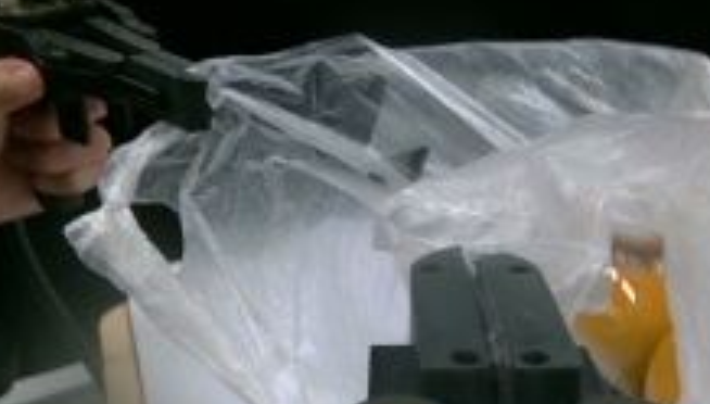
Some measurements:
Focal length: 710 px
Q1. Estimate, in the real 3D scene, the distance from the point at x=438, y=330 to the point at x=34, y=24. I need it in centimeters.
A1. approx. 30.2 cm

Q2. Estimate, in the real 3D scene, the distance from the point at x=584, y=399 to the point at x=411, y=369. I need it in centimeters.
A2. approx. 2.1 cm

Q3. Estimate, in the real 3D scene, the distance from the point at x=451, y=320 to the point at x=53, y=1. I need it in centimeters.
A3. approx. 31.3 cm

